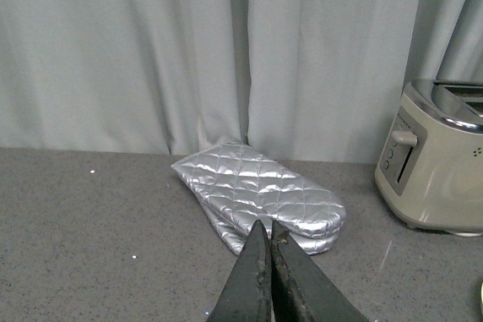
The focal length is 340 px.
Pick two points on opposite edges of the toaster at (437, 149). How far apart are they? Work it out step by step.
Actual size ~ 21.8 cm
Edges: (437, 81), (437, 229)
Size in pixels = 229 - 81 = 148 px
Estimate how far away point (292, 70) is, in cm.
55.0
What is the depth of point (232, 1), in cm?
51.6
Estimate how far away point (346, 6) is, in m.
0.501
